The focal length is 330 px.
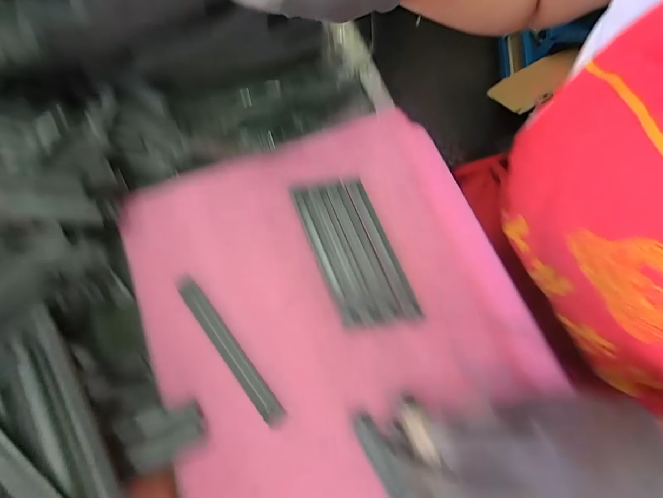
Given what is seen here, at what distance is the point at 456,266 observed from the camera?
29.9 centimetres

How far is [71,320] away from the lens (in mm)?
266

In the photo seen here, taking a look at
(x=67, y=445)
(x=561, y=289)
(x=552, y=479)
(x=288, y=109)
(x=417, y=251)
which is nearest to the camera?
(x=552, y=479)

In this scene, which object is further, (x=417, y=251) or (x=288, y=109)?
(x=288, y=109)

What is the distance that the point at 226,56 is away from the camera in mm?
331

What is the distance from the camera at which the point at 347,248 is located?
0.312m

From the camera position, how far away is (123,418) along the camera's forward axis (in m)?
0.244

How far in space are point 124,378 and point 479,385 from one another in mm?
280

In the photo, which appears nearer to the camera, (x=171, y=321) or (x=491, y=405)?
(x=491, y=405)

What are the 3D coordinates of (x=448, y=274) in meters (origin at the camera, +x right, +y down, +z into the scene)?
(0.107, 0.023, 0.299)

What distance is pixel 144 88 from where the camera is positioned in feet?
1.075

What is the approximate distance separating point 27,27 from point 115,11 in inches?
2.65

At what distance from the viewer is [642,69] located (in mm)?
178

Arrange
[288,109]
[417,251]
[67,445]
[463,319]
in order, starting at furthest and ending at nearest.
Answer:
1. [288,109]
2. [417,251]
3. [463,319]
4. [67,445]

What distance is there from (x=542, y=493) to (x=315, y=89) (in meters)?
0.390

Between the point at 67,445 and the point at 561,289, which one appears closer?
the point at 67,445

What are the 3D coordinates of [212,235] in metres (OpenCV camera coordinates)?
(-0.114, -0.013, 0.311)

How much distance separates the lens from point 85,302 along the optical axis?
275 millimetres

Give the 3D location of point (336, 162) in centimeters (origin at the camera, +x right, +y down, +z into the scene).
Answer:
(0.5, -8.7, 32.8)

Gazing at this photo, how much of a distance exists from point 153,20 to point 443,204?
1.009 feet

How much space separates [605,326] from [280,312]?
0.826 ft

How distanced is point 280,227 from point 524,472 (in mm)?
259

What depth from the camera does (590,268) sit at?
0.221 metres
